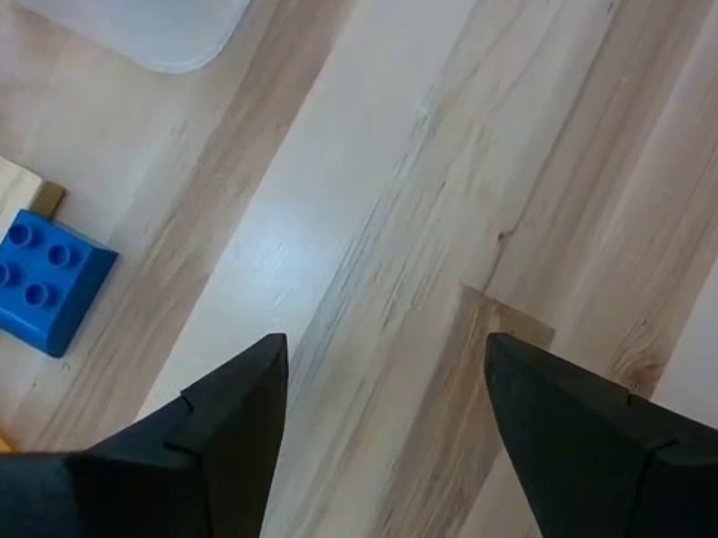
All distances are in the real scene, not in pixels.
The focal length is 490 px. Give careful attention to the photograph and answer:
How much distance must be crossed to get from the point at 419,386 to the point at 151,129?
150 millimetres

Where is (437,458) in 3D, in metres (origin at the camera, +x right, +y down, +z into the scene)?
(0.030, 0.073, 0.187)

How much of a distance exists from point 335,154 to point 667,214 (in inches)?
5.32

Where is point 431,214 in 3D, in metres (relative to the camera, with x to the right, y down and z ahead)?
(0.029, -0.022, 0.195)

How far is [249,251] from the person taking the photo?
19.2 centimetres

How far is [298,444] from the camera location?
7.35 inches

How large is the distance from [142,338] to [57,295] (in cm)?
3.5

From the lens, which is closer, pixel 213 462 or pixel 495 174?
pixel 213 462

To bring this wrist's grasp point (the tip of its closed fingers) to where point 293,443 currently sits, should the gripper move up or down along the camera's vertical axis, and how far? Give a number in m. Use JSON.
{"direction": "down", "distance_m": 0.048}

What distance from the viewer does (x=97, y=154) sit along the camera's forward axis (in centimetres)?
19.4

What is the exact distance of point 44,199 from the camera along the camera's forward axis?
0.599 feet

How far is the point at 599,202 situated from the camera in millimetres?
197

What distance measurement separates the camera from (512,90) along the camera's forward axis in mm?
200

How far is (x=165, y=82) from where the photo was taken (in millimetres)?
197

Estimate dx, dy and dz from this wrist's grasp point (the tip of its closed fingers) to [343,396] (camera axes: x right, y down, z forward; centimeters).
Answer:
(-1.2, 3.0, 7.9)

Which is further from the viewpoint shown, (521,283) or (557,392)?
(521,283)

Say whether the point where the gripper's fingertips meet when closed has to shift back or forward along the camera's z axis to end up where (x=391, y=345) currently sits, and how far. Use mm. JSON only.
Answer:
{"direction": "forward", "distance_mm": 81}

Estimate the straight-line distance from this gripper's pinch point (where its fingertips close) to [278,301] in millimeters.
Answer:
90

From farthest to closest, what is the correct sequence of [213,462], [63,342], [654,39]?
[654,39]
[63,342]
[213,462]

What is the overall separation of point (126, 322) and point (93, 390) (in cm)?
3.0

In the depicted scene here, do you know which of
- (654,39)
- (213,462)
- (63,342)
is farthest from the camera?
(654,39)

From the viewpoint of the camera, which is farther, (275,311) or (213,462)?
(275,311)

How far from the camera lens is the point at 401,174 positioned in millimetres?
196

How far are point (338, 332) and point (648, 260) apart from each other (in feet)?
0.41

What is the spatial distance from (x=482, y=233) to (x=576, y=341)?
0.183ft

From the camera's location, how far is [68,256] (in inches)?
6.68

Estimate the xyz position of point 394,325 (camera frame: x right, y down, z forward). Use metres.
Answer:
(0.014, 0.022, 0.191)
